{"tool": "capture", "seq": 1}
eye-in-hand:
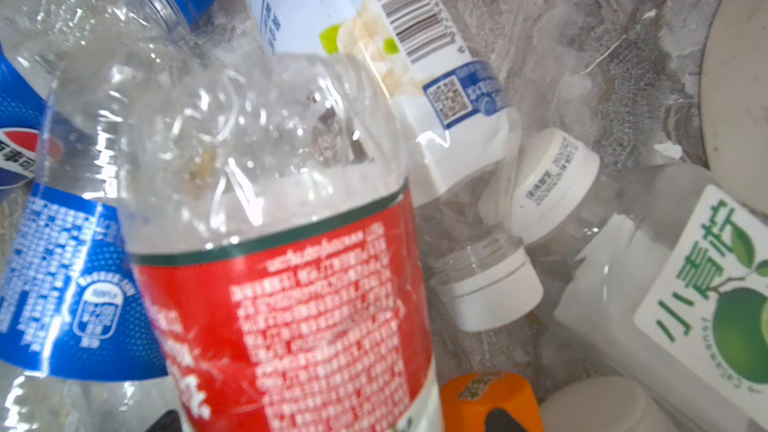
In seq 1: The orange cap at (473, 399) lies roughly 4.6 cm from the fingertips.
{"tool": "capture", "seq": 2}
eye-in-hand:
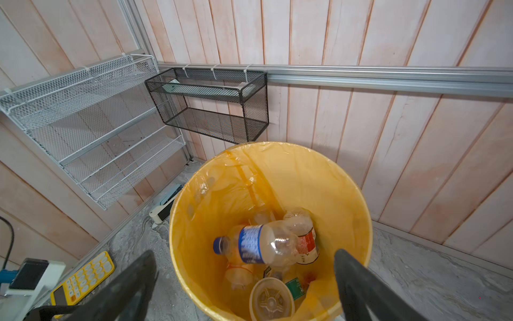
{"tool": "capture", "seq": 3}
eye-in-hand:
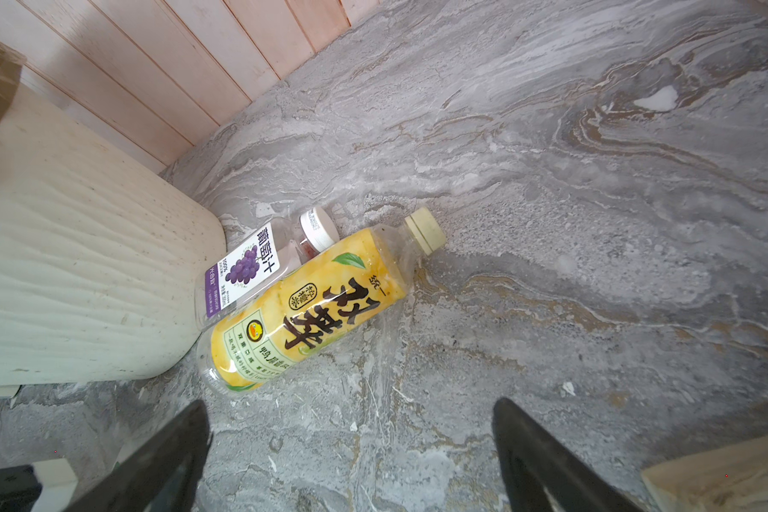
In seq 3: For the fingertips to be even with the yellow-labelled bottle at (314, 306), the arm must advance 10.1 cm.
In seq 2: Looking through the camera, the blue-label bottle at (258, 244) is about 28.9 cm away.
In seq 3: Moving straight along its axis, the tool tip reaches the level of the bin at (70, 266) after 13.1 cm.
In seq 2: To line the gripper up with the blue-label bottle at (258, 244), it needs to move 2.5 cm right.
